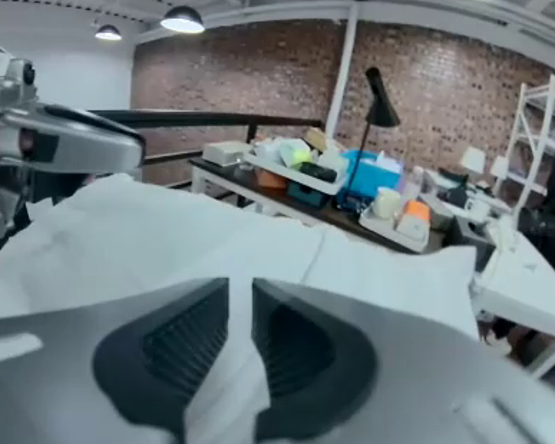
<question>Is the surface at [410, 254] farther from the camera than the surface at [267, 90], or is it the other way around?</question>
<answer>The farther one is the surface at [267, 90].</answer>
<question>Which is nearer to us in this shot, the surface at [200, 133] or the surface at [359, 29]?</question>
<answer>That's the surface at [359, 29].</answer>
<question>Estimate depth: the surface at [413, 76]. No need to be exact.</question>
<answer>198 cm or so.</answer>
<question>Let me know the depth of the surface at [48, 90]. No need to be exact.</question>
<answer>Looks like 253 cm.</answer>
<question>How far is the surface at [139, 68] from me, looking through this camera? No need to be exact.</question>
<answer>About 397 cm from the camera.</answer>
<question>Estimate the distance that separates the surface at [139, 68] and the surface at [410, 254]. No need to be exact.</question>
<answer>Around 657 cm, point to point.</answer>
